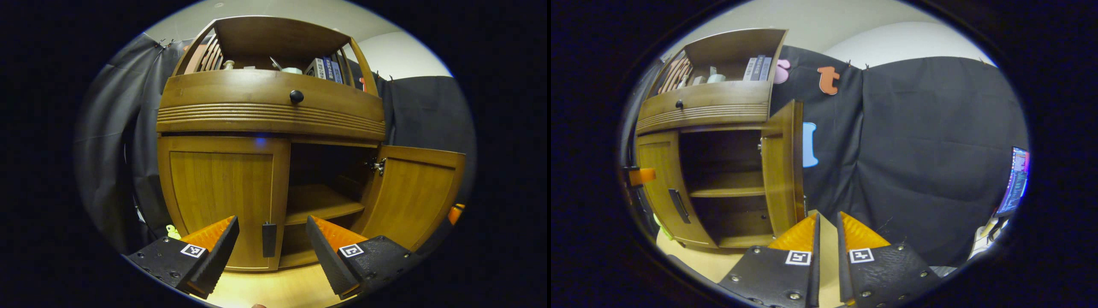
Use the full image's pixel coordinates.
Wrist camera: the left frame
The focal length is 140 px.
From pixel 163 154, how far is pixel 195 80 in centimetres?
17.6

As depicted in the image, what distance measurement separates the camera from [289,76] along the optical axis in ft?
0.734

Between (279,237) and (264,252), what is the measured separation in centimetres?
6.6

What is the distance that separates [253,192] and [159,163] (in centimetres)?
20.7

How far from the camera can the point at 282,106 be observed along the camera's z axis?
0.225 metres

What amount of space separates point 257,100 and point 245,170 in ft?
0.461

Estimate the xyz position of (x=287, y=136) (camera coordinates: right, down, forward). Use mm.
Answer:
(23, -38, 239)

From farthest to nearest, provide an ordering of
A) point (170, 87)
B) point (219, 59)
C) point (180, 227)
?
1. point (219, 59)
2. point (180, 227)
3. point (170, 87)

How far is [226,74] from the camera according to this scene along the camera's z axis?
207mm

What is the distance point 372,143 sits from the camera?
0.881 ft

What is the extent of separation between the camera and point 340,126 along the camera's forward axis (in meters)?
0.242

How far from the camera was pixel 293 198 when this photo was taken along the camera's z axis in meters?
0.414

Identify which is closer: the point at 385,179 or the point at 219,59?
the point at 385,179

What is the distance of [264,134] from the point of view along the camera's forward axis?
0.765 feet

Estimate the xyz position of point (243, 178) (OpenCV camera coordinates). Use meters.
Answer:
(-0.053, 0.047, 0.240)

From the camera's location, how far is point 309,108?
232 mm

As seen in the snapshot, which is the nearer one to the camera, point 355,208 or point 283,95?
point 283,95
